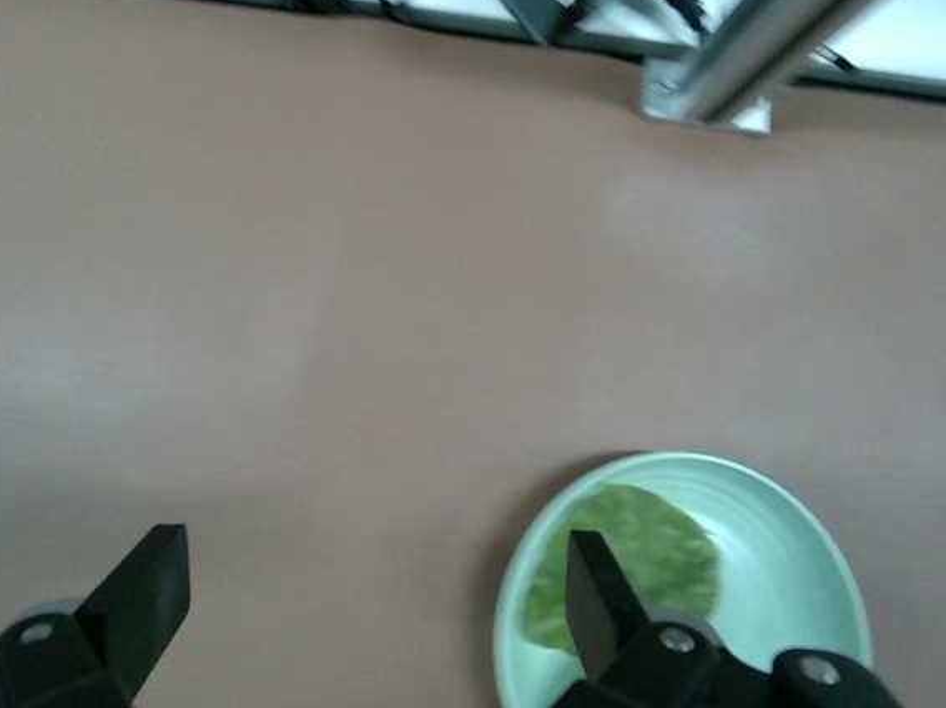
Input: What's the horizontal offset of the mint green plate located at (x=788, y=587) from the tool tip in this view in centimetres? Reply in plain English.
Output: Compared with the fingertips, the mint green plate sits off to the side by 21.4 centimeters right.
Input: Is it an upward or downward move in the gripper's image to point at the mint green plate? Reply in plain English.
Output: To point right at the mint green plate, the image-frame shift for the gripper is down.
